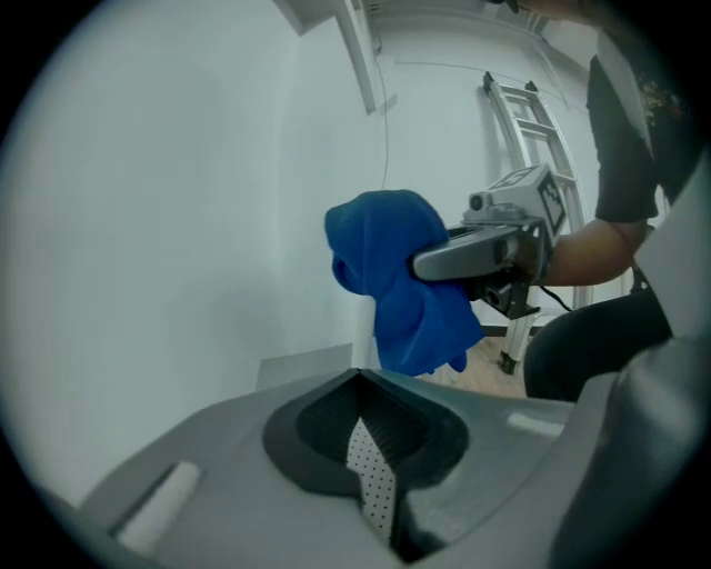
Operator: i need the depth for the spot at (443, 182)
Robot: 78.9cm
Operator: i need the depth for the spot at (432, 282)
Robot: 12.3cm
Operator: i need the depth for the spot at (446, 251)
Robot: 11.4cm
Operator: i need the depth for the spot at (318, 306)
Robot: 42.1cm
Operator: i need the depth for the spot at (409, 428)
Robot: 6.1cm
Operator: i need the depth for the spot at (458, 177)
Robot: 78.5cm
